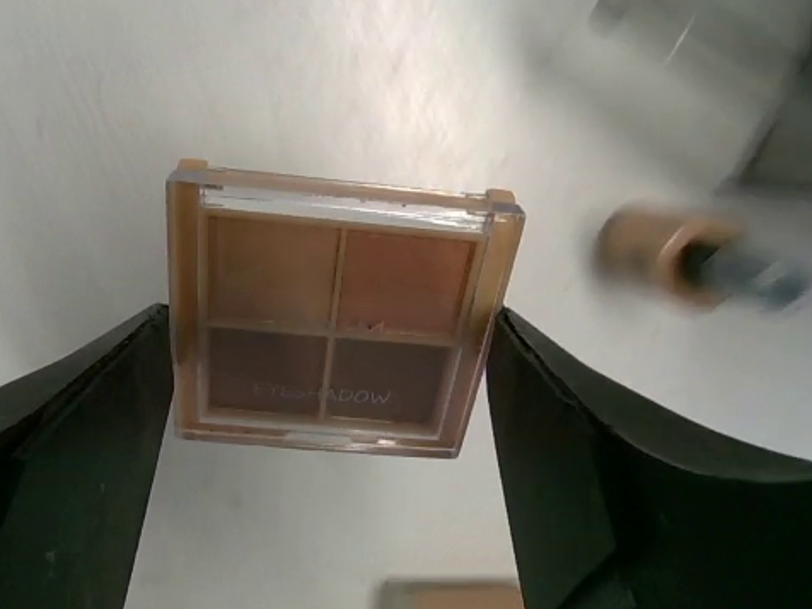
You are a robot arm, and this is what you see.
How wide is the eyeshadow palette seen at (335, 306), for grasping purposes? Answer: 6.7 cm
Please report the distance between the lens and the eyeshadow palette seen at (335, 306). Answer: 13.8 cm
